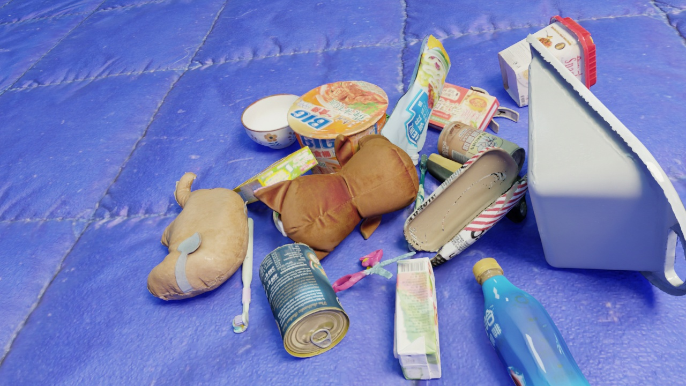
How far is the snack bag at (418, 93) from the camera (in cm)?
74.6
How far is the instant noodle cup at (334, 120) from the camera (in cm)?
75.1
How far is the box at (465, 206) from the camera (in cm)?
59.2
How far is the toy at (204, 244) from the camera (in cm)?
67.8
